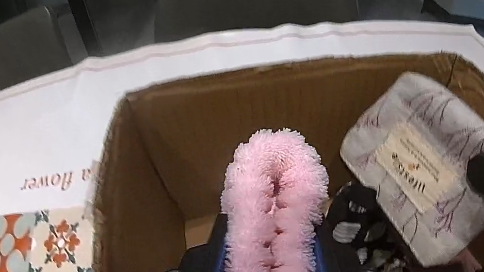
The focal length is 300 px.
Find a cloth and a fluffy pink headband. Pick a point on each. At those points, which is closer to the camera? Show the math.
Cloth: at (412, 146), depth: about 14.8 cm
Fluffy pink headband: at (274, 194), depth: about 10.3 cm
Comparison: 10.3 < 14.8
Closer to the camera: fluffy pink headband
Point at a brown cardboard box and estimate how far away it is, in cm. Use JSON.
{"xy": [175, 135], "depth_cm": 17.7}
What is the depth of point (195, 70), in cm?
41.2
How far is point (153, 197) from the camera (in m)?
0.176
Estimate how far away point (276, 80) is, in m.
0.165
